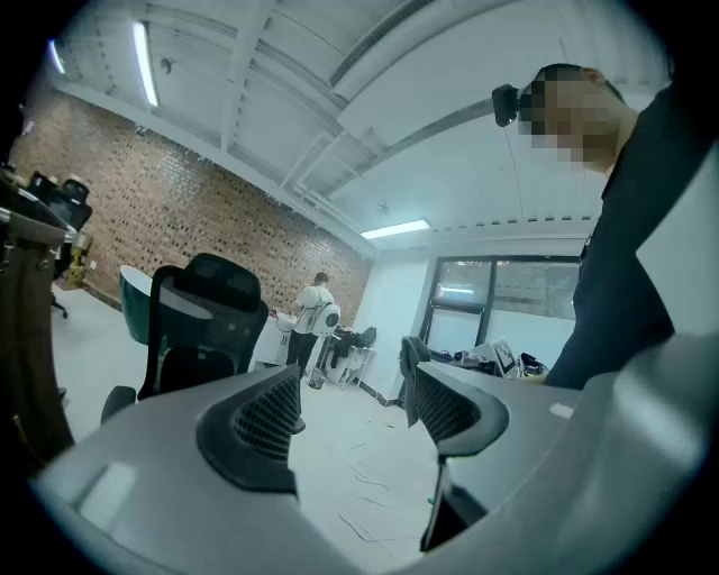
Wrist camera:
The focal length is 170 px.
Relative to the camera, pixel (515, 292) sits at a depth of 1.89 meters.
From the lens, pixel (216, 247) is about 1.91 meters away.
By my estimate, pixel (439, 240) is 2.65 meters from the camera.
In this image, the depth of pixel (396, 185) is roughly 2.02 meters.
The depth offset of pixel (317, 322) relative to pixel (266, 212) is -0.39 meters.
